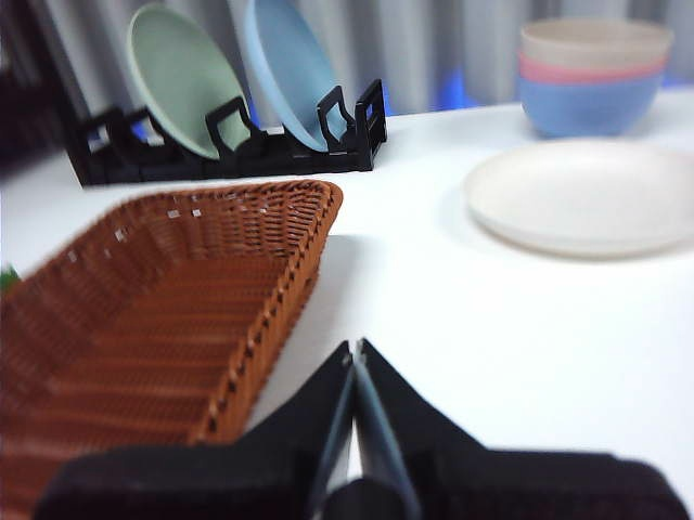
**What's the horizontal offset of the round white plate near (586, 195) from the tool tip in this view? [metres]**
0.203 meters to the right

